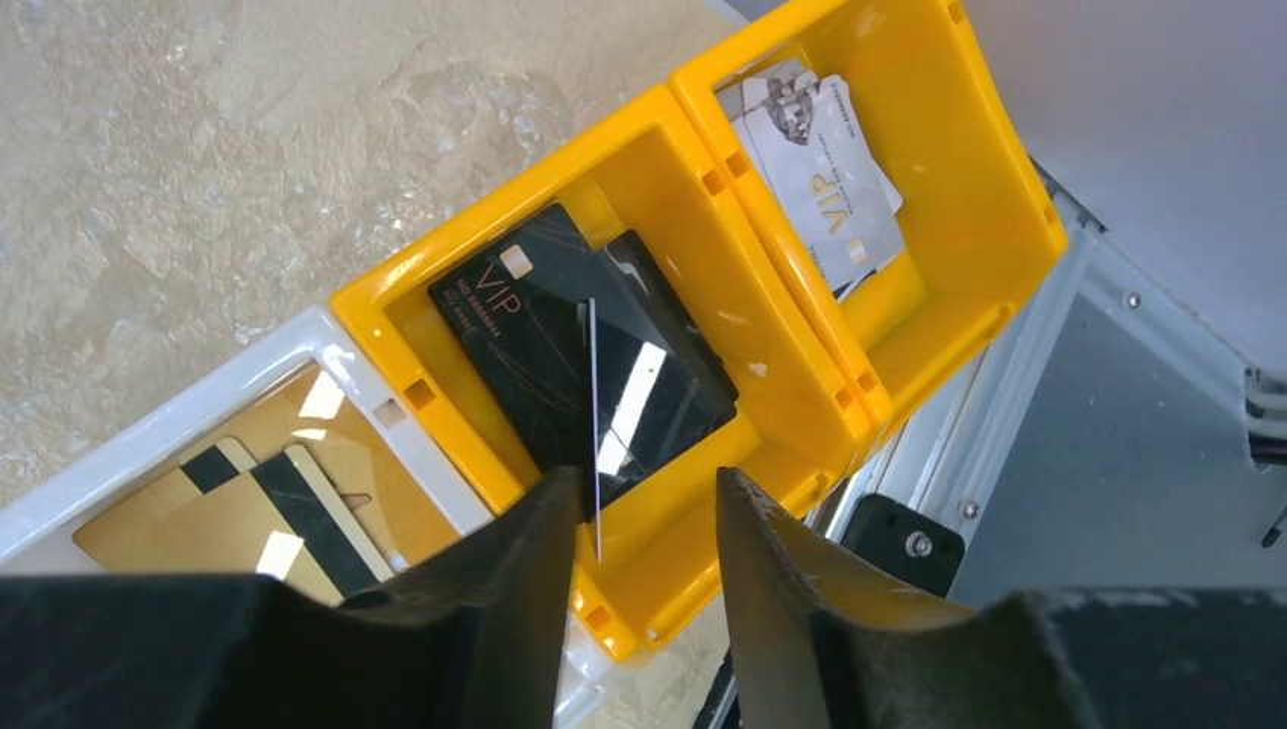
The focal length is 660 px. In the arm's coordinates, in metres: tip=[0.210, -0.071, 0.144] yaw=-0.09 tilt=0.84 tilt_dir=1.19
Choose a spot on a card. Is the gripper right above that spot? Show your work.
Card: pixel (592, 410)
Where the gripper would land: (554, 435)
Gap right in the image ≈ 0.015 m
Gap up in the image ≈ 0.009 m
Image right, in the arm's axes = (cos(yaw), sin(yaw)) = (cos(-0.09), sin(-0.09)) = (0.996, -0.090)
Image up, in the arm's axes = (-sin(yaw), cos(yaw)) = (0.090, 0.996)
Move = gap right × image right + gap up × image up = 0.015 × (0.996, -0.090) + 0.009 × (0.090, 0.996) = (0.016, 0.008) m
New position = tip + move = (0.210, -0.071) + (0.016, 0.008) = (0.226, -0.063) m
Length of the move = √(0.016² + 0.008²) = 0.018 m
Lined up (within 0.02 m)? 0.018 < 0.02, so yes
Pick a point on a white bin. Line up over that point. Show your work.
White bin: pixel (167, 426)
Where the gripper would land: (554, 435)
Gap right in the image ≈ -0.110 m
Gap up in the image ≈ 0.012 m
Image right, in the arm's axes = (cos(yaw), sin(yaw)) = (cos(-0.09), sin(-0.09)) = (0.996, -0.090)
Image up, in the arm's axes = (-sin(yaw), cos(yaw)) = (0.090, 0.996)
Move = gap right × image right + gap up × image up = -0.110 × (0.996, -0.090) + 0.012 × (0.090, 0.996) = (-0.108, 0.022) m
New position = tip + move = (0.210, -0.071) + (-0.108, 0.022) = (0.102, -0.049) m
Length of the move = √((-0.108)² + 0.022²) = 0.110 m
Lined up to begin with (within 0.02 m)? 0.110 ≥ 0.02, so no
